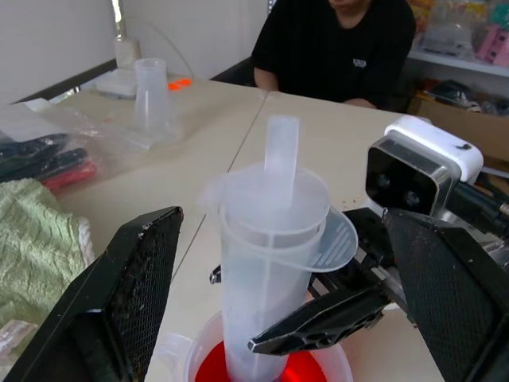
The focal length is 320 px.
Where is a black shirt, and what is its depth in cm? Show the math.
Position in the image: (319, 59)
Opposite edges: (259, 36), (406, 55)
Size in pixels = √((406 − 259)² + (55 − 36)²) = 148 px
Physical size ≈ 46.0 cm
Depth = focal length × physical size ÷ size in pixels = 320 × 46.0 ÷ 148 = 99.5 cm
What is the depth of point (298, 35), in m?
0.960
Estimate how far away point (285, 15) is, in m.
0.951
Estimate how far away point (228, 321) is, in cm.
15.2
